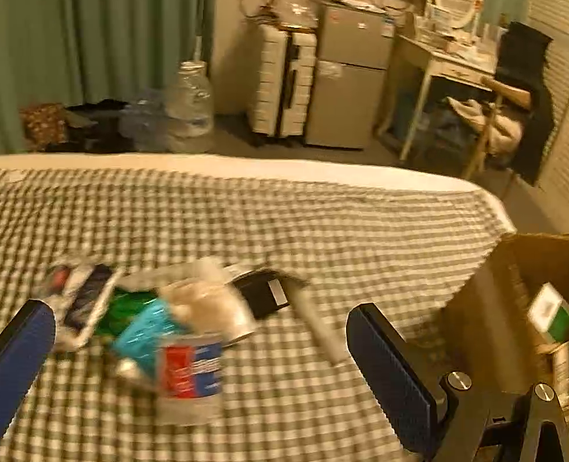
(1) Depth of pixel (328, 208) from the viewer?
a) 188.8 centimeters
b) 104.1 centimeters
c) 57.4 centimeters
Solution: c
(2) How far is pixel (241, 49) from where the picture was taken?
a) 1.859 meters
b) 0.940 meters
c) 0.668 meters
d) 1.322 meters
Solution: a
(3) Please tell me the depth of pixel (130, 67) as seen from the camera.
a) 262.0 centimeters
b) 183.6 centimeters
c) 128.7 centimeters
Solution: b
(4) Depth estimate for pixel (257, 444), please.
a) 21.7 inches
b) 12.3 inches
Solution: b
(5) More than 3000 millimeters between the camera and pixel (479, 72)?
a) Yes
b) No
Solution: b
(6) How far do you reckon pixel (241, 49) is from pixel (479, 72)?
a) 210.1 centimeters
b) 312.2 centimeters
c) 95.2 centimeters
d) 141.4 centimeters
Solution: d
